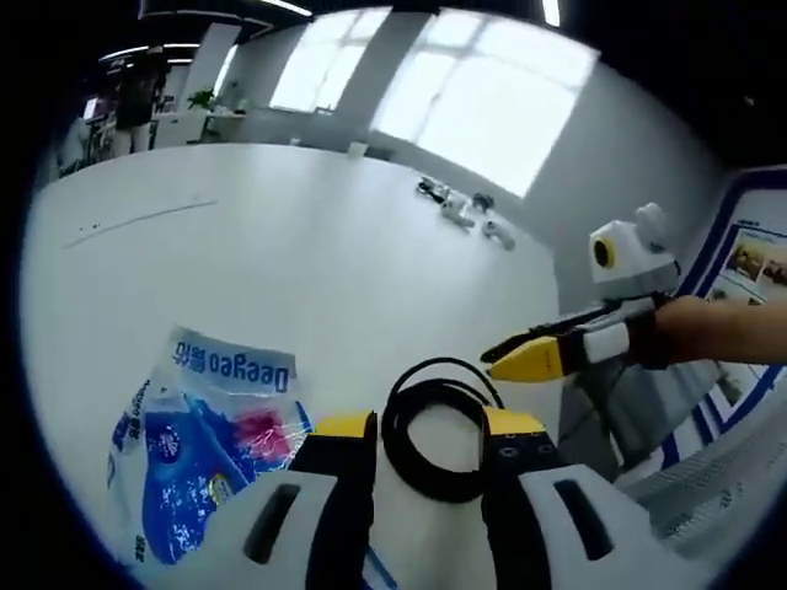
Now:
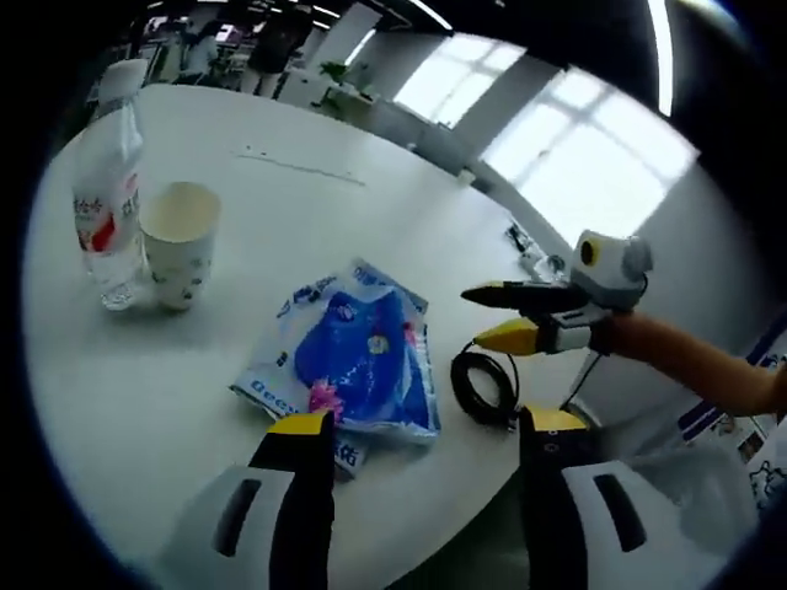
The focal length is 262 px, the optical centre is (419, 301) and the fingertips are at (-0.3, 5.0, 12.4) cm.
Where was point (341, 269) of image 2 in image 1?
[160, 359]
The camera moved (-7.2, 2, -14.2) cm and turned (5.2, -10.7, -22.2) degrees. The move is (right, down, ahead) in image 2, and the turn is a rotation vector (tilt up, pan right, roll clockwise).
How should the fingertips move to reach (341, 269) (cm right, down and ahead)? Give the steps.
Match in image 1: (160, 359)
Lens distortion: too large to triangulate
Depth by eye: about 27.9 cm
Right of the camera: about -8.6 cm
Down from the camera: about -3.5 cm
From the fingertips = (right, down, depth) - fingertips = (-8.6, -3.5, 27.9) - (-0.3, 5.0, 12.4) = (-8.3, -8.5, 15.5) cm
If I closed now, would that point be between the fingertips? no
